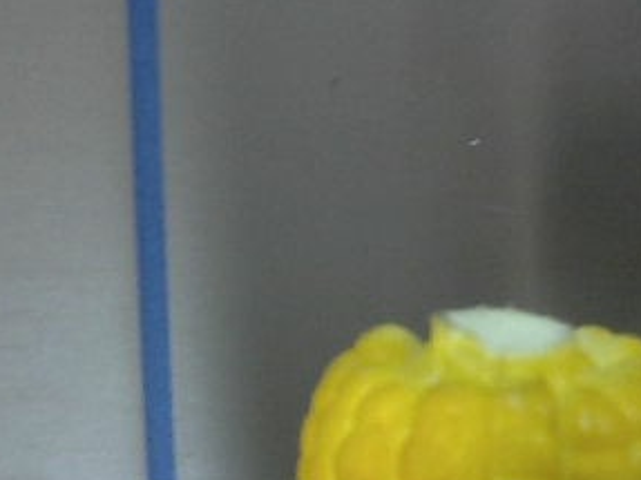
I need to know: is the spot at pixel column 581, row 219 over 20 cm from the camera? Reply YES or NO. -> YES
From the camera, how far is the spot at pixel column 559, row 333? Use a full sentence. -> The distance from the camera to the spot at pixel column 559, row 333 is 11.2 cm.
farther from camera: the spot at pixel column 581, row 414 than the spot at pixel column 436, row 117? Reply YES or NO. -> NO
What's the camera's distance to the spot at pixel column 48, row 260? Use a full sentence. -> The camera is separated from the spot at pixel column 48, row 260 by 35.5 cm.
